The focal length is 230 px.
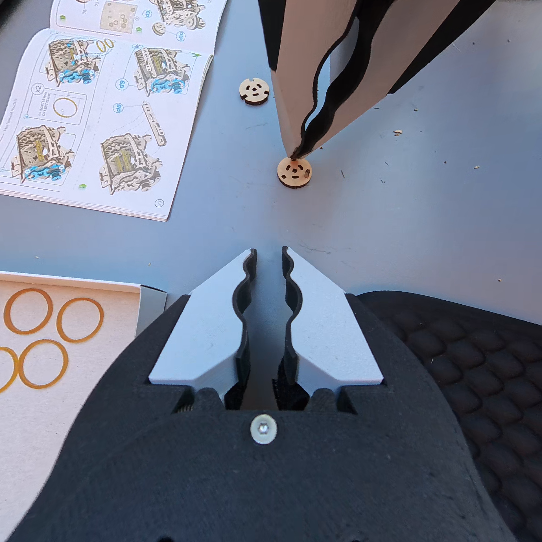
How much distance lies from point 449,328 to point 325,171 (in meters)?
0.131

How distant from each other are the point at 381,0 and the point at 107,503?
0.165 metres

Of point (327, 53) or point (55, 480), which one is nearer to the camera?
point (55, 480)

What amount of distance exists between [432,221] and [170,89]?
226 millimetres

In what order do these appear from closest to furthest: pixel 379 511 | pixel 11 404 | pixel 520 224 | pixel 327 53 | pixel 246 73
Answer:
pixel 379 511 → pixel 327 53 → pixel 11 404 → pixel 520 224 → pixel 246 73

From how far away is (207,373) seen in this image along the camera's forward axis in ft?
0.215

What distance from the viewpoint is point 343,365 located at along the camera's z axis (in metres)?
0.067

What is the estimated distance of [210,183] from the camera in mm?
168

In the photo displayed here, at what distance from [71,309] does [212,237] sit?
99mm

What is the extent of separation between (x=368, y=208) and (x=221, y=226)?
0.353ft

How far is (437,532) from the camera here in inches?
1.48

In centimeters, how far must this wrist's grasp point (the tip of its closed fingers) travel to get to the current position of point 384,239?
8.3

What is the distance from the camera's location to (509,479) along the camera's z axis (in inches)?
4.47

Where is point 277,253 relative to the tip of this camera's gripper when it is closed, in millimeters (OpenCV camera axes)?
(5, 2, 5)

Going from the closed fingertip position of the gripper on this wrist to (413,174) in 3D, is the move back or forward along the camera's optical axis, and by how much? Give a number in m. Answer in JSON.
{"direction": "forward", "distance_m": 0.021}

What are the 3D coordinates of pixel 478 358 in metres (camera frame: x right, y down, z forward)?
(0.116, 0.049, 0.126)

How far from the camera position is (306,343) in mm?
74

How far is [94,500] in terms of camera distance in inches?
1.61

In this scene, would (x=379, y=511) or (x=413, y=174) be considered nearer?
(x=379, y=511)

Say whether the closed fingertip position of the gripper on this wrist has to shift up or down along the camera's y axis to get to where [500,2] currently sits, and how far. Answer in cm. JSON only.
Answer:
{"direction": "up", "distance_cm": 24.2}

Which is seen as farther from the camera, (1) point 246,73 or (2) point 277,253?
(1) point 246,73

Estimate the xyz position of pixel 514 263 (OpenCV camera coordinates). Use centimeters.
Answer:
(17.1, -0.5, 15.9)

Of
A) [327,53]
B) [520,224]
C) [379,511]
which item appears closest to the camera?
[379,511]

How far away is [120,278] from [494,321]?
232mm

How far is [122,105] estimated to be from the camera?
6.98 inches

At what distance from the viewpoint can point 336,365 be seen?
0.067 m

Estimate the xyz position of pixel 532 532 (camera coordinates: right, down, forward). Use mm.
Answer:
(124, 124, 108)
